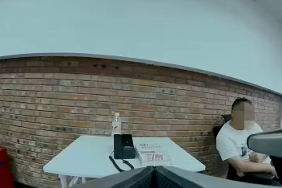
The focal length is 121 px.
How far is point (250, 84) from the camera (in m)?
1.338
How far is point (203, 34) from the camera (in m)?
1.103
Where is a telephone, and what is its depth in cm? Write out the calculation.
Location: (123, 147)
Edges: (114, 146), (134, 146)
Apparent size = 134 - 114 = 20 px
Real size ≈ 11.9 cm
Distance = focal length × real size / apparent size = 121 × 11.9 / 20 = 72.0 cm
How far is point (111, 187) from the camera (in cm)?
6.6
